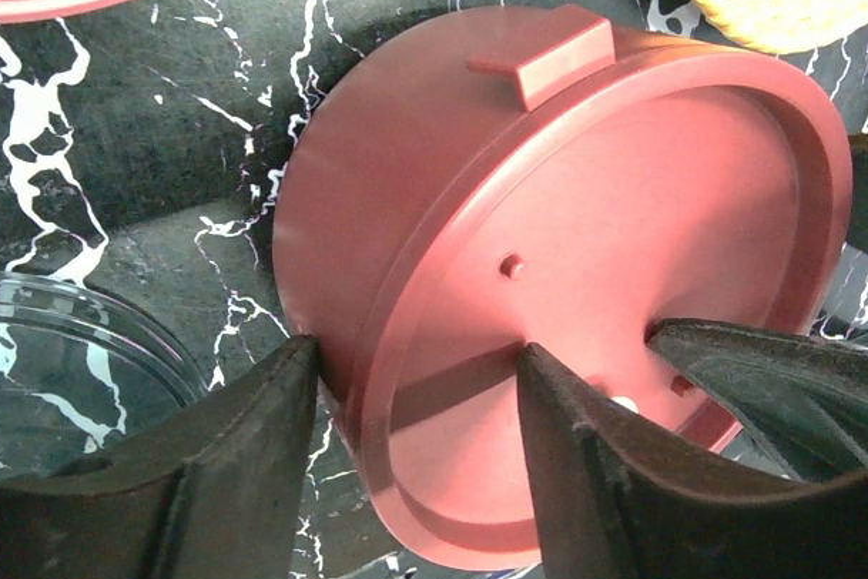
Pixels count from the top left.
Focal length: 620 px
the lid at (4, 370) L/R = Left
